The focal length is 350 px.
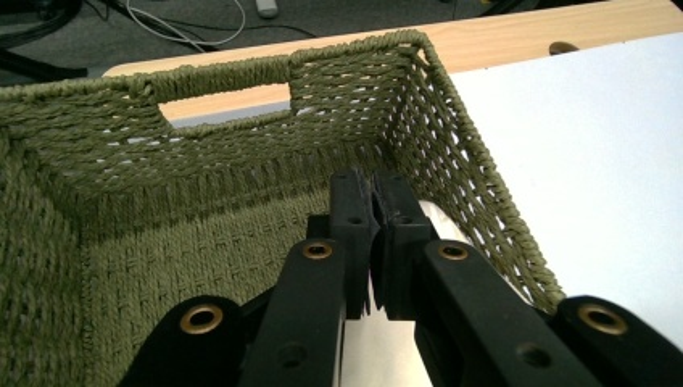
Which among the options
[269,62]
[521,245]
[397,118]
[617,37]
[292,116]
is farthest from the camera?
[617,37]

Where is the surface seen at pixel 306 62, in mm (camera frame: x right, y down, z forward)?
(-21, -81, 216)

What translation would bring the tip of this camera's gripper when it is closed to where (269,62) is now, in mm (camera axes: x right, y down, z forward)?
(-52, -85, 93)

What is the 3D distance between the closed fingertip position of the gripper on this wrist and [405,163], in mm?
182

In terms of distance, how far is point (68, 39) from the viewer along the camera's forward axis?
3.722 ft

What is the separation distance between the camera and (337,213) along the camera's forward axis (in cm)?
8.9

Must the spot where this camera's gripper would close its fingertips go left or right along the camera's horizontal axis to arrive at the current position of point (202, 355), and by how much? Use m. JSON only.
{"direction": "left", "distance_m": 0.031}

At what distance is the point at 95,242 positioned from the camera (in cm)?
25.8

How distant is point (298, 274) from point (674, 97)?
0.542 m

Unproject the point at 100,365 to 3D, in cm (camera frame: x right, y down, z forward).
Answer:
(-15.7, 11.2, 22.6)

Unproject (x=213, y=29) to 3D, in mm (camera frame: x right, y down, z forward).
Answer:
(-451, -577, 1225)

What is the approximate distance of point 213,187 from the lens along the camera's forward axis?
0.287 meters

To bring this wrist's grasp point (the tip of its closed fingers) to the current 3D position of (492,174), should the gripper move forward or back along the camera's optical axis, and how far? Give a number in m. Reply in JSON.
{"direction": "forward", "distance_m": 0.077}

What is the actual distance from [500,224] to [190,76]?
19.2 cm

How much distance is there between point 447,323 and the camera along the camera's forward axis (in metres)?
0.063

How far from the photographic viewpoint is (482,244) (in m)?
0.211

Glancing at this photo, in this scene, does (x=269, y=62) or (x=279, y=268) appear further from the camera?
(x=279, y=268)

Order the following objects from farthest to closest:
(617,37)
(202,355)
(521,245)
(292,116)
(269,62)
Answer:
(617,37) → (292,116) → (269,62) → (521,245) → (202,355)

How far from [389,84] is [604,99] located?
11.75 inches

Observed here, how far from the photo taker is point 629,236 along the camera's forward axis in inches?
12.74

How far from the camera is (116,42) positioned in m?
1.155

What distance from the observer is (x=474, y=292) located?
0.206ft

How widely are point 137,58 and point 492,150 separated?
1.205m

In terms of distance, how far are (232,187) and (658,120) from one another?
466mm

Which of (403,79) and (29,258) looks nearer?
(29,258)

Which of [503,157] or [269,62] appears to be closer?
[269,62]

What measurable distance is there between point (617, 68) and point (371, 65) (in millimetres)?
368
